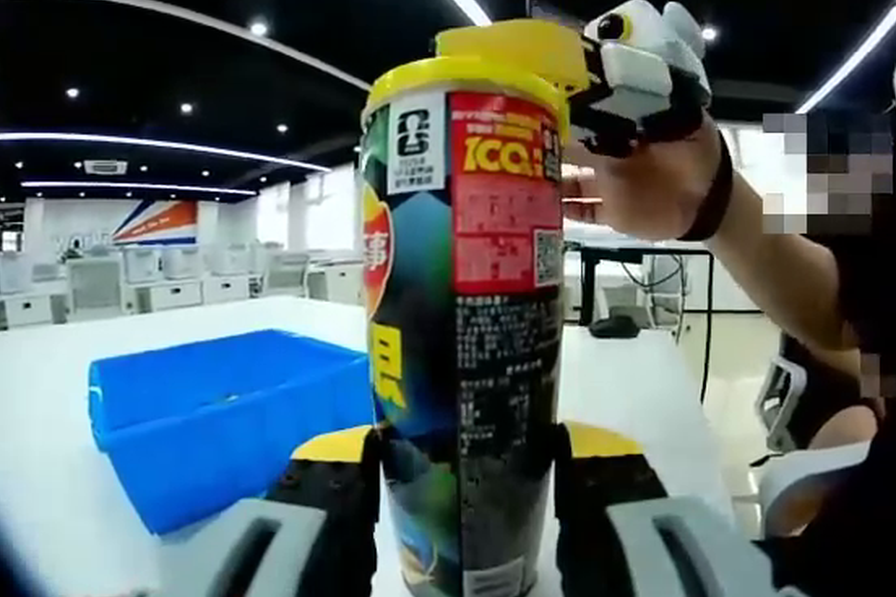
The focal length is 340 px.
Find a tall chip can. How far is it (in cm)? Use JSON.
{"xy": [463, 341], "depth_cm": 7.9}
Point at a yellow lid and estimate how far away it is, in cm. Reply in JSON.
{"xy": [422, 73], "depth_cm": 7.8}
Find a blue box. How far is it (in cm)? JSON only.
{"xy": [219, 414], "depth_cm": 14.2}
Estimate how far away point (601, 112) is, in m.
0.138
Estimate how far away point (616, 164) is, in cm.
19.9
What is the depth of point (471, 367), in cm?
8.0
